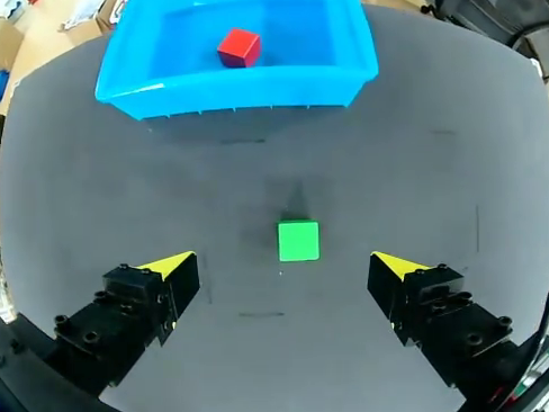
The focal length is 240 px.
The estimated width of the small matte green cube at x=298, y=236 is 3 cm.
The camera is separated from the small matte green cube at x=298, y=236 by 17 cm.
